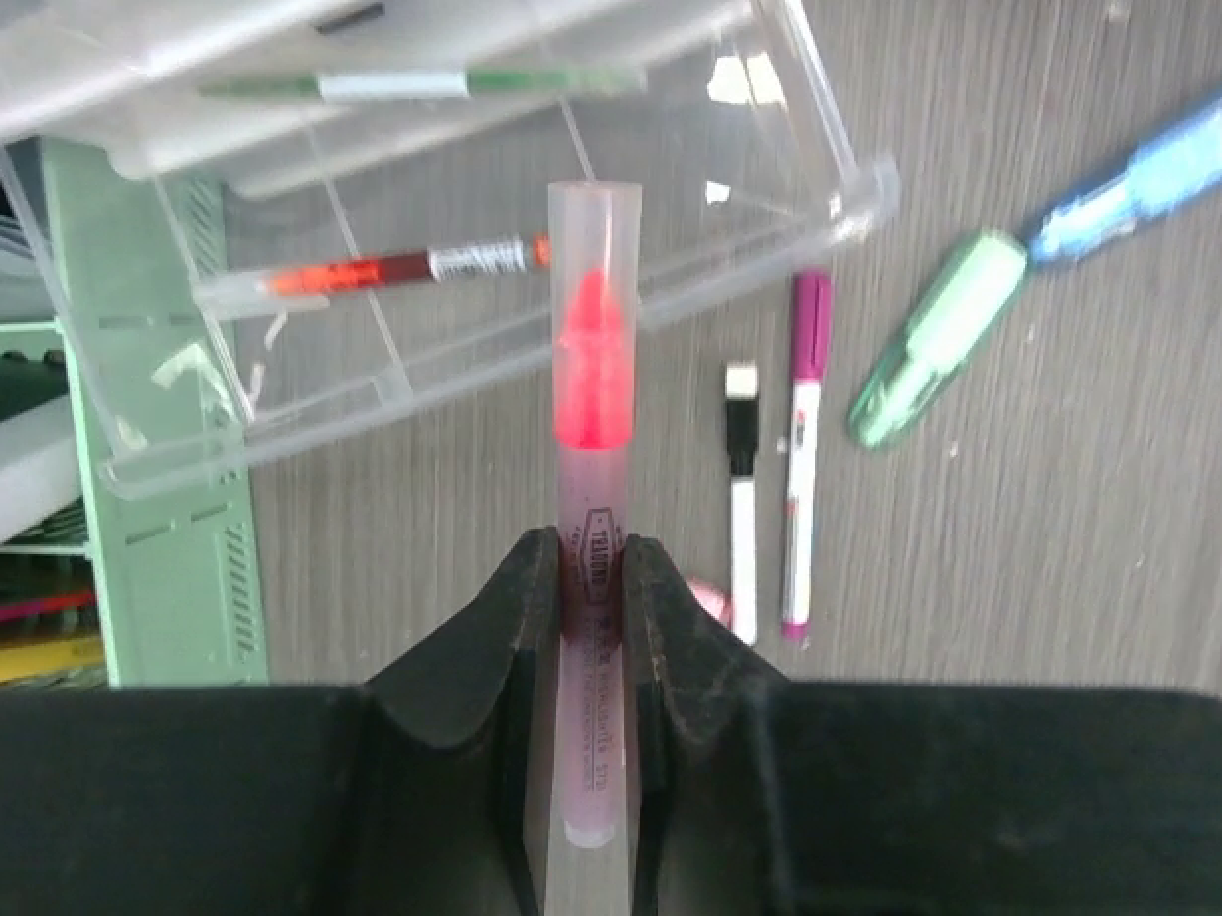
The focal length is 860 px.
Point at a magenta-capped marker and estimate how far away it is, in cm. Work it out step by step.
Location: (813, 291)
Opposite edges: (810, 380), (813, 271)
Size in pixels = √((813 - 810)² + (380 - 271)²) = 109 px
Actual size ≈ 4.0 cm
Distance from the camera = focal length · actual size / size in pixels = 860 · 4.0 / 109 = 31.6 cm
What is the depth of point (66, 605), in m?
0.342
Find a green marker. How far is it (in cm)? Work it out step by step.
Location: (976, 285)
Opposite edges: (862, 444), (1010, 237)
Size in pixels = √((1010 - 862)² + (444 - 237)²) = 254 px
Actual size ≈ 8.7 cm
Distance from the camera = focal length · actual size / size in pixels = 860 · 8.7 / 254 = 29.5 cm
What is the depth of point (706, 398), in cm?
33.9
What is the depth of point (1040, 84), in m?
0.296
